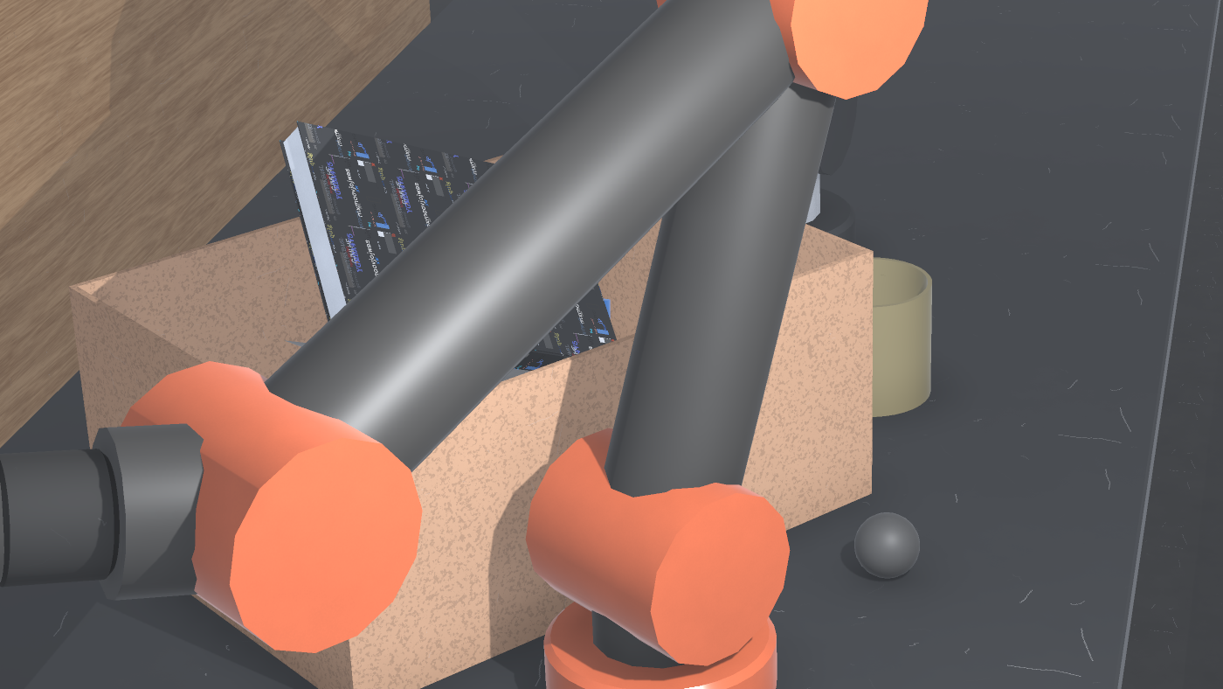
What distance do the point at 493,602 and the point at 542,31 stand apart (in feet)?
3.92

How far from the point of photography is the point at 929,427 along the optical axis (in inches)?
70.70

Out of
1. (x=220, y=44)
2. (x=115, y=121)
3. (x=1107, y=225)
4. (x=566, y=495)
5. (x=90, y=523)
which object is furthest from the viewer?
(x=220, y=44)

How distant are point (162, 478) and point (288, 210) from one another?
3.566 ft

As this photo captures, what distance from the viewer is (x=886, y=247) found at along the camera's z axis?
6.848 ft

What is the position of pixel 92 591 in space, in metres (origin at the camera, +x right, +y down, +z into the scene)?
(-0.321, 0.153, 1.631)

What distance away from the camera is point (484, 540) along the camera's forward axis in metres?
1.51

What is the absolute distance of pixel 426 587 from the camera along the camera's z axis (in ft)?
4.90

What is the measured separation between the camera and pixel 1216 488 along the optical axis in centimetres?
312.8

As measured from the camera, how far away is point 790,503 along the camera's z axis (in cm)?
166.4

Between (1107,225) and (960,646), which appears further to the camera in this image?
(1107,225)

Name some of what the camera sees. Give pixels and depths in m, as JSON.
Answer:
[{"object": "ball", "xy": [887, 545], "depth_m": 1.587}]

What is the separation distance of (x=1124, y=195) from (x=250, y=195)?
0.90 meters

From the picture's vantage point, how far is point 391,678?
4.915 feet

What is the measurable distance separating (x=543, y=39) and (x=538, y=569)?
1.20m

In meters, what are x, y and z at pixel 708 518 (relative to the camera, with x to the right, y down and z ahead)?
(0.052, 0.093, 1.409)

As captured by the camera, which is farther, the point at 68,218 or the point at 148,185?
the point at 148,185

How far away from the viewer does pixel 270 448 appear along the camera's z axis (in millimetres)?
1136
